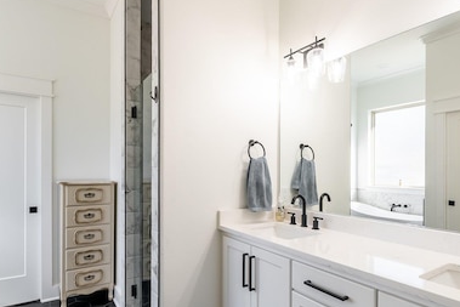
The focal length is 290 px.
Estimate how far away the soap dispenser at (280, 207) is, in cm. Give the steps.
Endpoints: (280, 196), (280, 222)
True size ≈ 19.7 cm
Size in the image = 222 − 196 = 26 px
Depth = focal length × true size / size in the image = 290 × 19.7 / 26 = 219.7 cm
